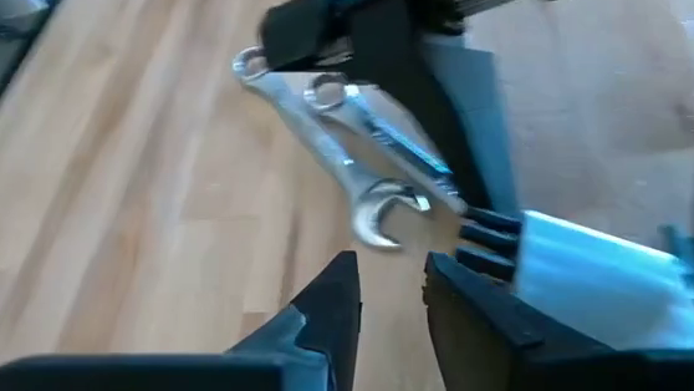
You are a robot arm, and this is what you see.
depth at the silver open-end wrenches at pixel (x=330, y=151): 18.1 cm
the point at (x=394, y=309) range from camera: 14.0 cm
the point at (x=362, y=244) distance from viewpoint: 15.5 cm
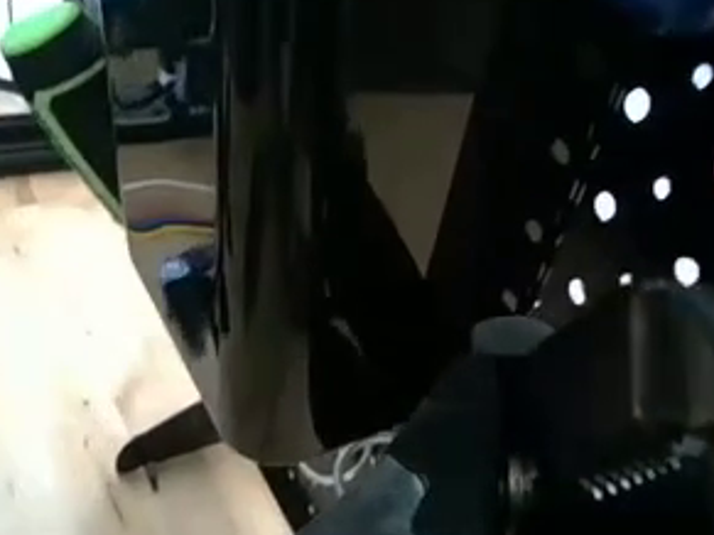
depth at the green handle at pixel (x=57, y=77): 20.7 cm
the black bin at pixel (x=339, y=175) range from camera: 12.6 cm
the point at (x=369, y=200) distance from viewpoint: 13.1 cm
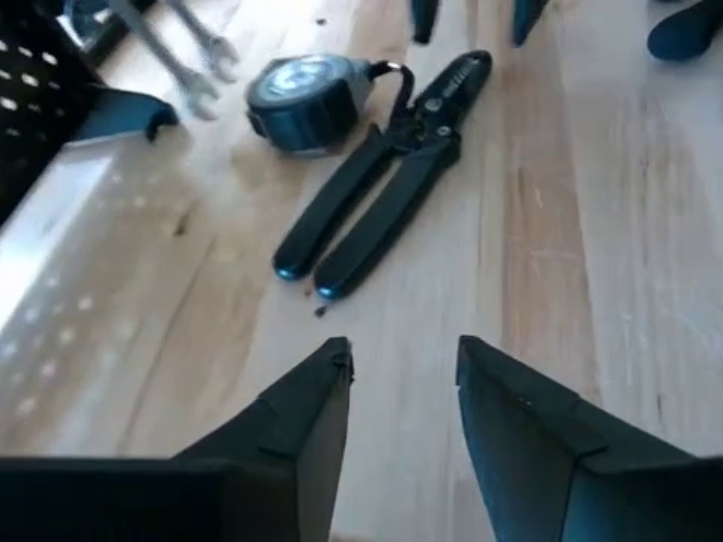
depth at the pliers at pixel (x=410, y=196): 21.2 cm
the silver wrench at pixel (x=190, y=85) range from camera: 38.0 cm
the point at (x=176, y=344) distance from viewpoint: 21.8 cm
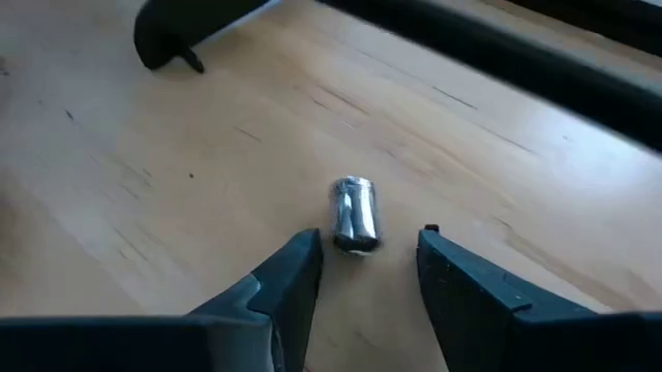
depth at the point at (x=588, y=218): 11.9 cm
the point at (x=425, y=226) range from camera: 11.5 cm
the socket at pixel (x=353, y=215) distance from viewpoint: 10.5 cm
